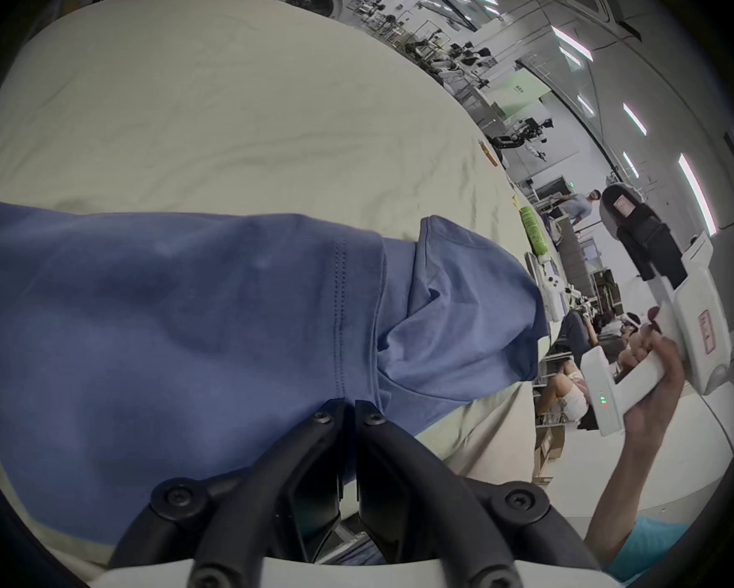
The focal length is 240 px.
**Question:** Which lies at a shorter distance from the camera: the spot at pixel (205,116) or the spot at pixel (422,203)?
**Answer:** That would be the spot at pixel (205,116).

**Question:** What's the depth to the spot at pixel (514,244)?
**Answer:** Roughly 42.5 centimetres.

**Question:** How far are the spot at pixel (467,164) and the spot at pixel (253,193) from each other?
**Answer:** It comes to 43.5 centimetres.

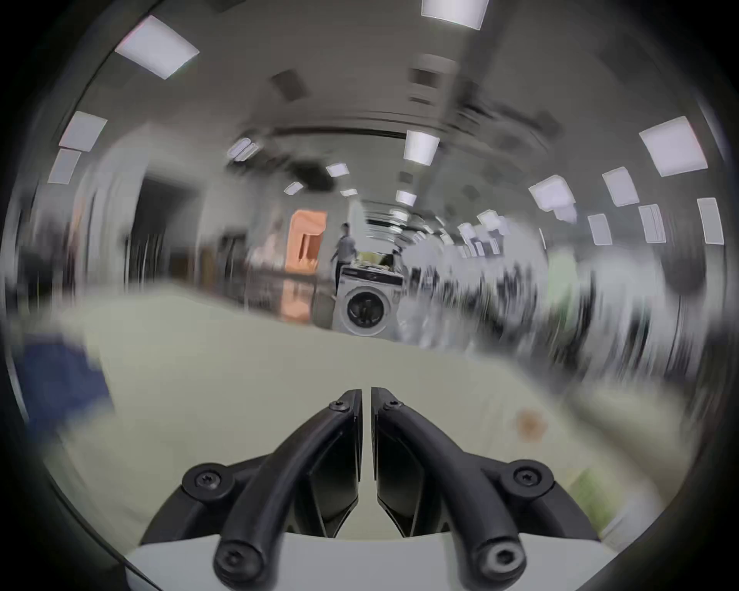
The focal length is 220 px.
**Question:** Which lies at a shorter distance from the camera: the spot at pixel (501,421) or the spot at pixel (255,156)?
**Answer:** That would be the spot at pixel (501,421).

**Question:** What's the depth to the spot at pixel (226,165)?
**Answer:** Roughly 433.2 centimetres.

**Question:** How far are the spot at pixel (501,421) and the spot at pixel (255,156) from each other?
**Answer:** It comes to 722.3 centimetres.

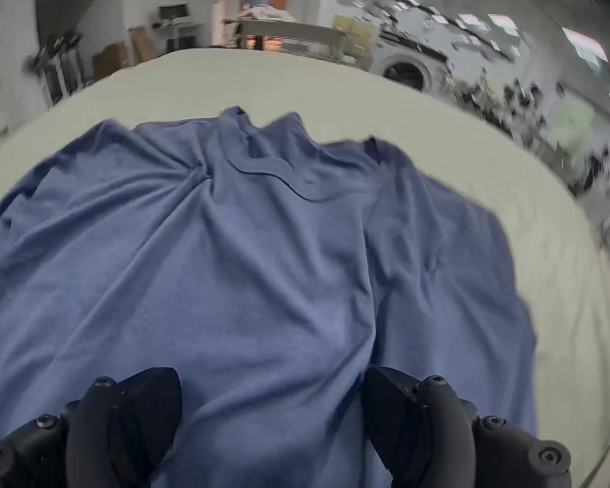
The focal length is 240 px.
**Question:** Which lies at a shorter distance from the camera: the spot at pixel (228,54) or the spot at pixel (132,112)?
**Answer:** That would be the spot at pixel (132,112).

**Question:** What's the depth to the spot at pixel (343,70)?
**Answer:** Roughly 66.3 centimetres.

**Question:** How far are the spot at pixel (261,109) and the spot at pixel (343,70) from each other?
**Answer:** It comes to 56.8 centimetres.

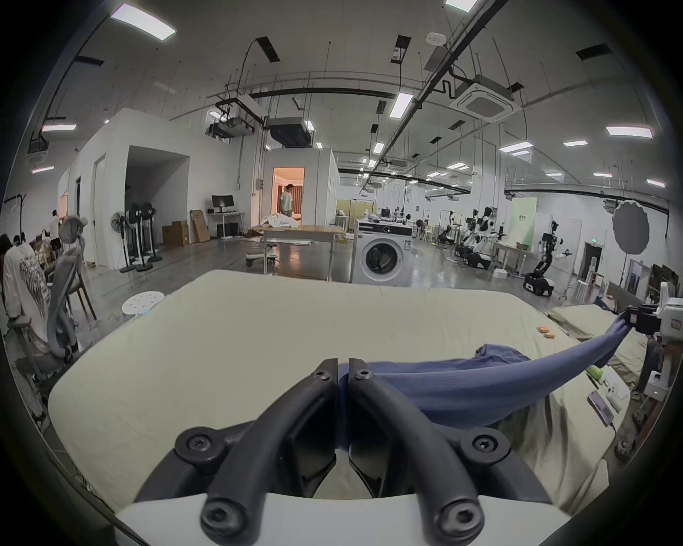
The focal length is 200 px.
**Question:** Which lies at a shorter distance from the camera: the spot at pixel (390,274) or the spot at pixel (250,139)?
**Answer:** That would be the spot at pixel (390,274).

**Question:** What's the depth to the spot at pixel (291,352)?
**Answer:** Roughly 51.8 centimetres.

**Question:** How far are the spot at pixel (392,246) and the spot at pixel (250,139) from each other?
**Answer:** It comes to 626.8 centimetres.

